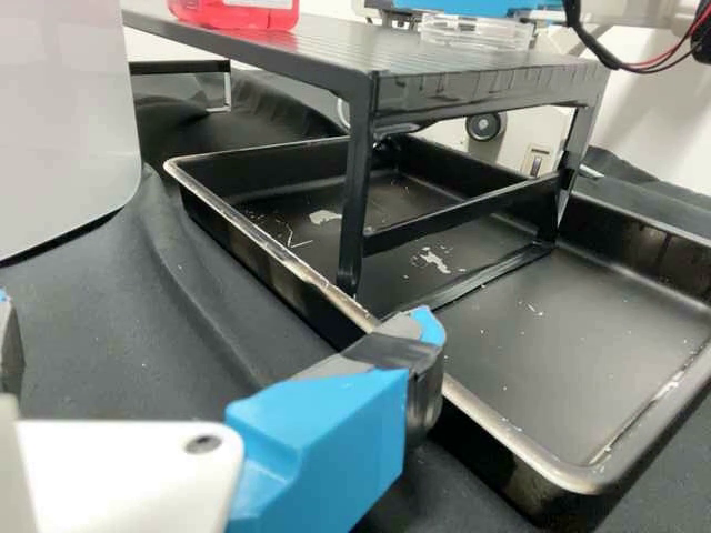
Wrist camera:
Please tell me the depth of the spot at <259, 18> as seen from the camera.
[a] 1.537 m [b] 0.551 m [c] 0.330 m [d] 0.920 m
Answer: c
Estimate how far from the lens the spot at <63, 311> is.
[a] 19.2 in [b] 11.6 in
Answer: b
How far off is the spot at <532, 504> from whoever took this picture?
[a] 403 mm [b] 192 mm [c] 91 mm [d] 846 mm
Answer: b
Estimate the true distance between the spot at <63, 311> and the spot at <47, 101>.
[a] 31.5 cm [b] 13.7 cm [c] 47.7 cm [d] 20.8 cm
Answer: b
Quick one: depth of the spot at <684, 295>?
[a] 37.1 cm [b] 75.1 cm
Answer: a
